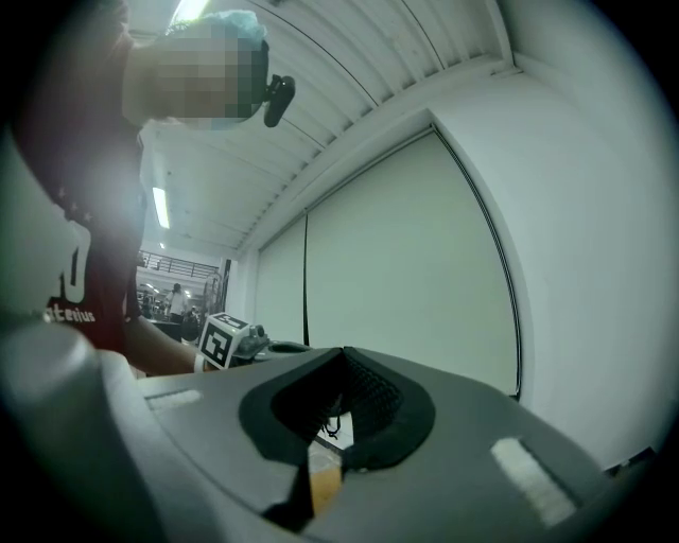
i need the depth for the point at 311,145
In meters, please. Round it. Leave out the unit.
1.5
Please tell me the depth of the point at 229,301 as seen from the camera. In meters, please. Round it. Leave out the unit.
3.8
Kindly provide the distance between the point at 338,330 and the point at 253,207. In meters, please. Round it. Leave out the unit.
2.4
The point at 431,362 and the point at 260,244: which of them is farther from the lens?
point at 260,244
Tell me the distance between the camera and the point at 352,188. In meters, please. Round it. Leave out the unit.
1.5
